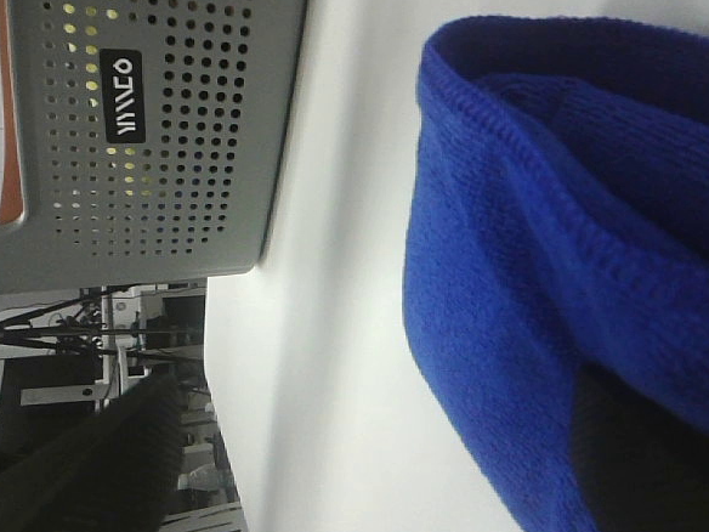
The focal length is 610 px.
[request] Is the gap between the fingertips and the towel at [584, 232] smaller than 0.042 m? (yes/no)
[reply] no
